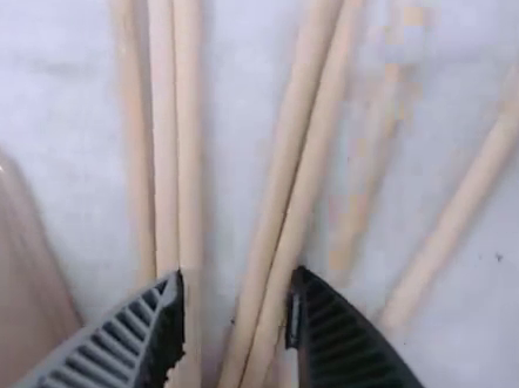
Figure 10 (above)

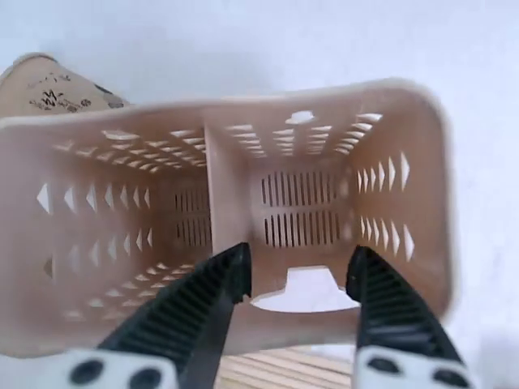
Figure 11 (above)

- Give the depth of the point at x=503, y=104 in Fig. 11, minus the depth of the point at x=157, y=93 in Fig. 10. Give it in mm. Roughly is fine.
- 119 millimetres.
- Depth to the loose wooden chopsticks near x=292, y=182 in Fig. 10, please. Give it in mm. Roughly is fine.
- 143 millimetres.
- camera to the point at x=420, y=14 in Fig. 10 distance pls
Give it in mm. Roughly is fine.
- 127 millimetres.
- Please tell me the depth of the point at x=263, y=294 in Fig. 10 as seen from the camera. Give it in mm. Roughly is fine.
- 146 millimetres.
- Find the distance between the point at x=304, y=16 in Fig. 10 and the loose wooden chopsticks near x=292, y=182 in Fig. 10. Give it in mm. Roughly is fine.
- 42 millimetres.
